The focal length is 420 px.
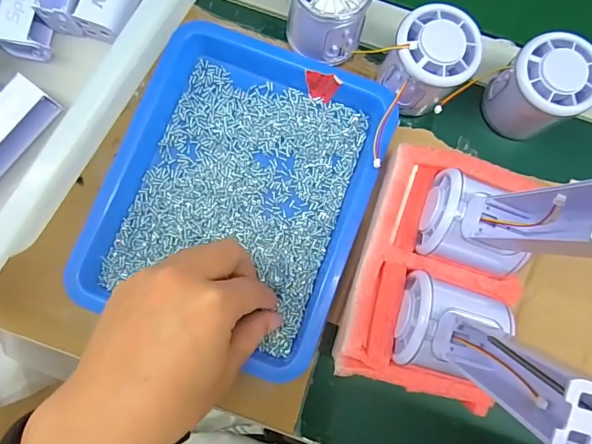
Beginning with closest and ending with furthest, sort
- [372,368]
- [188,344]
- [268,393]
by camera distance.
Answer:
[188,344] → [372,368] → [268,393]

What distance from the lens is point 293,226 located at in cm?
30.4

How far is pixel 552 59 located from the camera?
10.69 inches

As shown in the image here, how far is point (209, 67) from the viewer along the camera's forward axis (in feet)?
1.041

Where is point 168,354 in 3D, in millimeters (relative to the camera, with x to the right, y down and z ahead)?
(-61, 63, 199)

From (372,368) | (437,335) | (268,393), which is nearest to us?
(437,335)

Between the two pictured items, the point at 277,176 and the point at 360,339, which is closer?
the point at 360,339

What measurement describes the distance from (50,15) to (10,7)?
2.7 cm

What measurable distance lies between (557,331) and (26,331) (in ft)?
1.303

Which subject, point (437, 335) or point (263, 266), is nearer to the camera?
point (437, 335)

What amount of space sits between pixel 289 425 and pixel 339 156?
0.196m

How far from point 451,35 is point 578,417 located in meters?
0.228

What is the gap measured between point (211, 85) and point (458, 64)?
0.580 ft

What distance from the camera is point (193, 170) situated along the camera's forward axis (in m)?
0.307

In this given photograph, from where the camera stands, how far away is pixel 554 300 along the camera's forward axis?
0.300 metres

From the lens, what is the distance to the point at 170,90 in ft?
1.003

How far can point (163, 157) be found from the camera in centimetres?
31.0

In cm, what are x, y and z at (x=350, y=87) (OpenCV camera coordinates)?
(3.9, -9.6, 29.5)

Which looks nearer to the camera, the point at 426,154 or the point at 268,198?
the point at 426,154

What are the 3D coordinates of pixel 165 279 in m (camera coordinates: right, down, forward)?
(-0.068, 0.030, 0.216)

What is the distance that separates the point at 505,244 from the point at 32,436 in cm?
27.0

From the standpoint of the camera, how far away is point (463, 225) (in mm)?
240

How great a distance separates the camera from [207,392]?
0.211m
